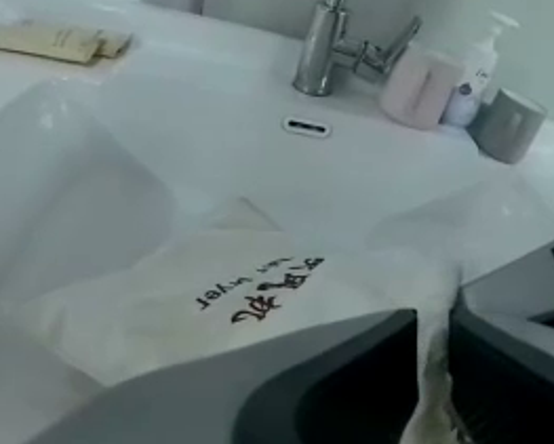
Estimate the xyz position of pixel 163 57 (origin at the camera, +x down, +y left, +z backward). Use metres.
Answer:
(-0.189, 0.152, -0.384)

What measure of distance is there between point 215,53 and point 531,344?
440 millimetres

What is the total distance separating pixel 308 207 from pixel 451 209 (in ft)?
0.648

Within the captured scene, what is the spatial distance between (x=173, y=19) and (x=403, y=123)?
12.83 inches

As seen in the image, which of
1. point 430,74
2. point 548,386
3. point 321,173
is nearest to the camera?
point 548,386

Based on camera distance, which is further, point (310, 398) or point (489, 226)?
point (489, 226)

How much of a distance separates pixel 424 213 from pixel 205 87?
1.037 ft

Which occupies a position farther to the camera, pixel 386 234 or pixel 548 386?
pixel 386 234

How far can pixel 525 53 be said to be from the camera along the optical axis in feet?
1.375

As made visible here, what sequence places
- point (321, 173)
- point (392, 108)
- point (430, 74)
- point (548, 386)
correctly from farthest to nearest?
point (321, 173) > point (392, 108) > point (430, 74) > point (548, 386)

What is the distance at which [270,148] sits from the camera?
37.6 cm

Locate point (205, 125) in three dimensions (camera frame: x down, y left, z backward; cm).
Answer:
(-10.5, 8.4, -37.2)

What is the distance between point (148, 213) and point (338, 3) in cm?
30.9

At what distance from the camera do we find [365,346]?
85 millimetres

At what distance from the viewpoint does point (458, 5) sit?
0.399 metres

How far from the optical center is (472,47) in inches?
11.97

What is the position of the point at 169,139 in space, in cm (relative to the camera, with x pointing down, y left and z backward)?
(-8.8, 12.6, -38.2)

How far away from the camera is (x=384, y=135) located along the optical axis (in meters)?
0.352

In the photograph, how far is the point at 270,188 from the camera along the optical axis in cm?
40.0

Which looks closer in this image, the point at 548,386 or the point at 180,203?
the point at 548,386

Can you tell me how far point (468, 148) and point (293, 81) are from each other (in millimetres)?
245

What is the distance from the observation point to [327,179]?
1.272 ft

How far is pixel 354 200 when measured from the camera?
39.8 centimetres
